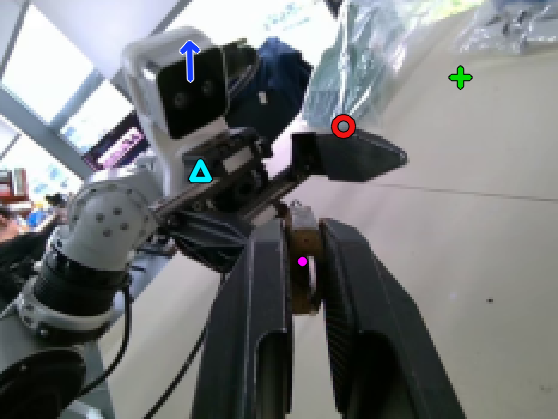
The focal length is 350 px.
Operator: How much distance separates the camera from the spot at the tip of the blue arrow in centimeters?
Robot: approx. 16.3 centimeters
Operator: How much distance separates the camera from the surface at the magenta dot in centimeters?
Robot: approx. 8.9 centimeters
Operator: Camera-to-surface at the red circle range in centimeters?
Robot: approx. 50.2 centimeters
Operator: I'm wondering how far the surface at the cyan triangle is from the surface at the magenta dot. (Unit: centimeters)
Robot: approx. 10.9 centimeters
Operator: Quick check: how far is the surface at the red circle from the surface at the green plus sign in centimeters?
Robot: approx. 15.8 centimeters
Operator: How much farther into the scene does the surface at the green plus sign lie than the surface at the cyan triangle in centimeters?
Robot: approx. 23.7 centimeters
